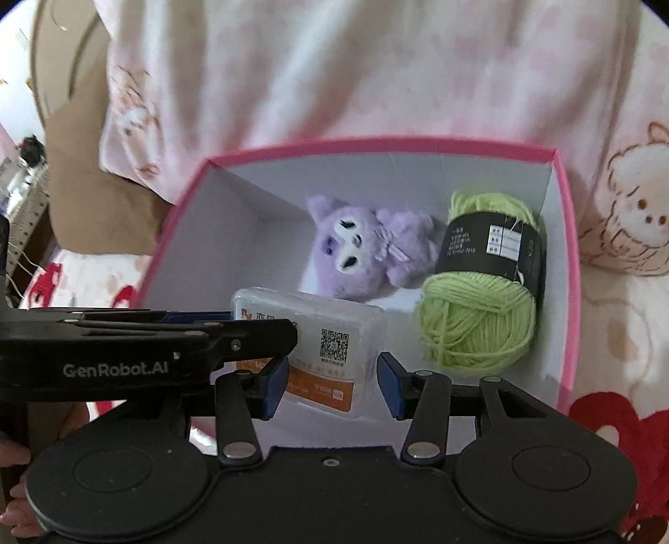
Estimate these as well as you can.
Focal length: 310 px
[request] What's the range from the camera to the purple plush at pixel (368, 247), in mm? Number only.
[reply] 233
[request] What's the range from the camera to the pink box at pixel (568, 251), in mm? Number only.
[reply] 119
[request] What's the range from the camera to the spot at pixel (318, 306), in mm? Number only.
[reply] 140
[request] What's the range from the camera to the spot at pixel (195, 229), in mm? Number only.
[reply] 257
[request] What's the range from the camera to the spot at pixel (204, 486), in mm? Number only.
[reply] 44
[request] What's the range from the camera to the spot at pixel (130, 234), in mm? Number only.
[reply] 369
